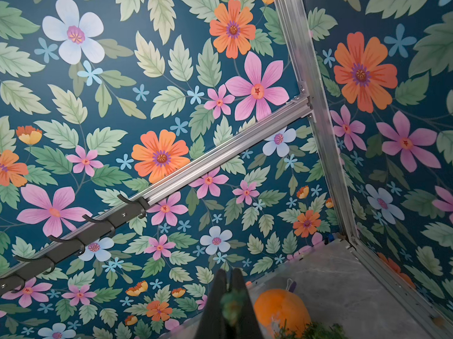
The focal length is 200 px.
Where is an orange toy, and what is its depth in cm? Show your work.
Pixel: (280, 309)
Opposite edges: (266, 329), (298, 297)
Span in pixels = √((298 − 266)² + (329 − 297)²) = 45 px
Physical span ≈ 9.2 cm
Distance = focal length × physical span ÷ span in pixels = 200 × 9.2 ÷ 45 = 40.9 cm
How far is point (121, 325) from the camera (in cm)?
57.1
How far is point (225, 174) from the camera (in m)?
0.456
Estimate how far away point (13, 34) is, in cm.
30.7
